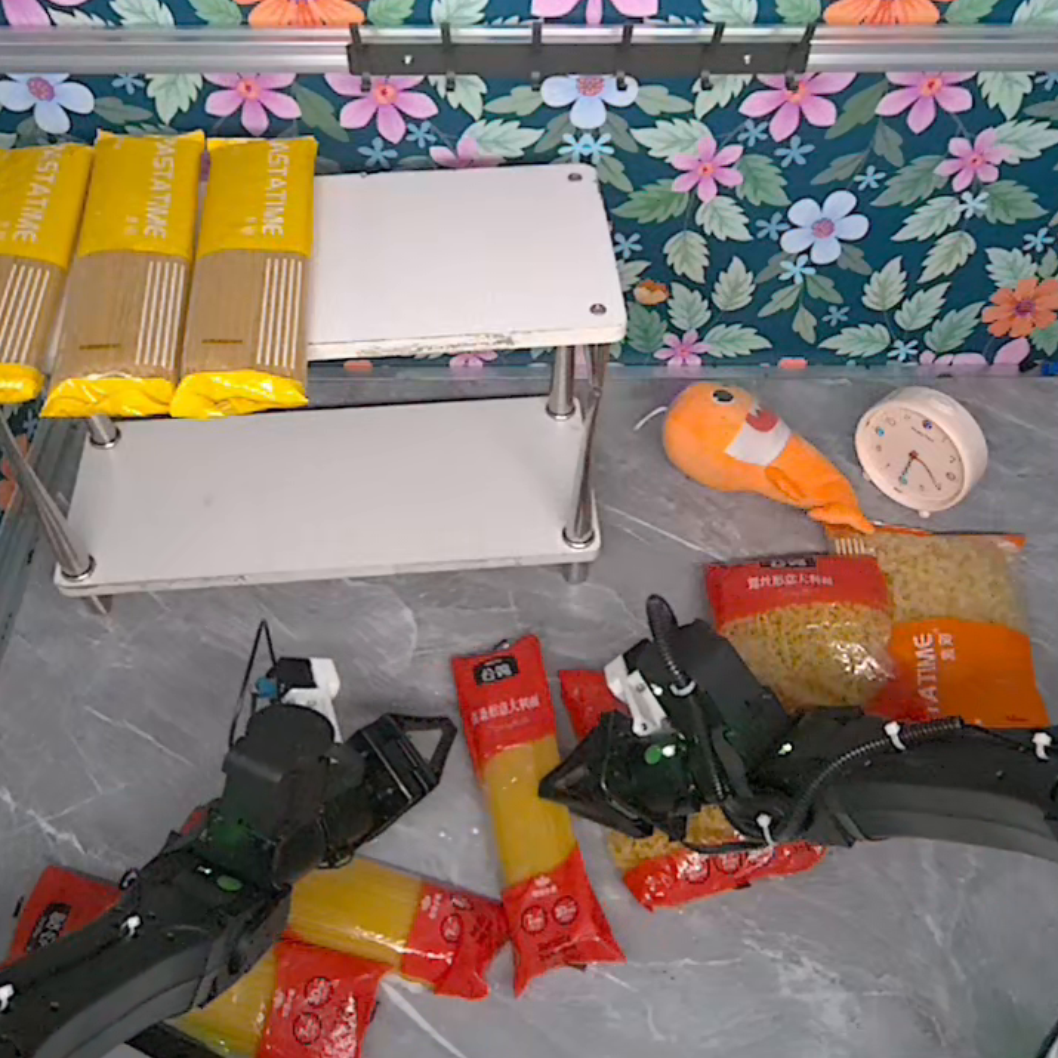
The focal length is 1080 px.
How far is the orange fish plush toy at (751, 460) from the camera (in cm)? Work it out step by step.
Edges: (668, 399), (834, 521)
Actual size ~ 19.9 cm
Size in the image = sqrt((834 - 668)**2 + (521 - 399)**2) = 206 px
Depth = focal length * actual size / size in the image = 1080 * 19.9 / 206 = 104.3 cm
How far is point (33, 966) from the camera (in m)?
0.519
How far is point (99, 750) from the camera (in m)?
0.958
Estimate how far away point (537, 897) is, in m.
0.835
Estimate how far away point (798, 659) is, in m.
0.948
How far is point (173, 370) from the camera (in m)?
0.734
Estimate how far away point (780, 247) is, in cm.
114.4
